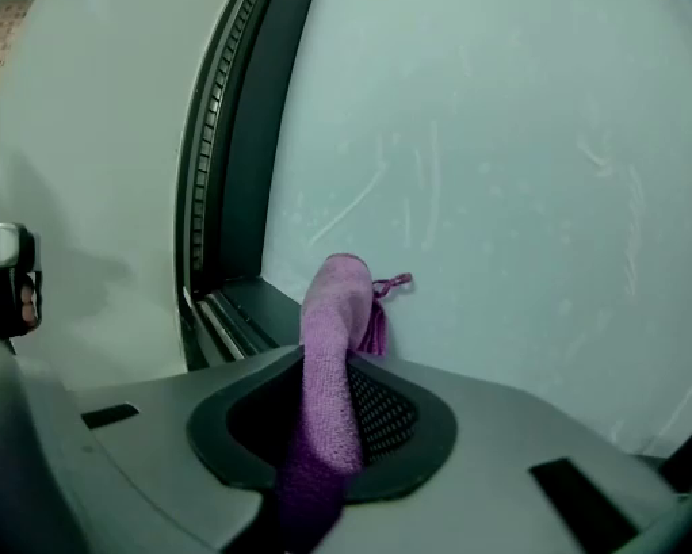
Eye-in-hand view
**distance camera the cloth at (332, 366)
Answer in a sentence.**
From the viewpoint of this photo, the cloth at (332, 366) is 98 mm away.

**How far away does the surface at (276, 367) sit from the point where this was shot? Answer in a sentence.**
The distance between the lens and the surface at (276, 367) is 84 mm.

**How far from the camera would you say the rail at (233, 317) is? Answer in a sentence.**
Relative to the camera, the rail at (233, 317) sits at a depth of 159 mm.

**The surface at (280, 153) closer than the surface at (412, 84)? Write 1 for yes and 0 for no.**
0

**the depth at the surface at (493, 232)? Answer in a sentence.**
The surface at (493, 232) is at a depth of 96 mm.

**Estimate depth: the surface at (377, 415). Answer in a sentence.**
The camera is separated from the surface at (377, 415) by 78 mm.

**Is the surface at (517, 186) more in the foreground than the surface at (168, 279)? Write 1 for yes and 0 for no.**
1

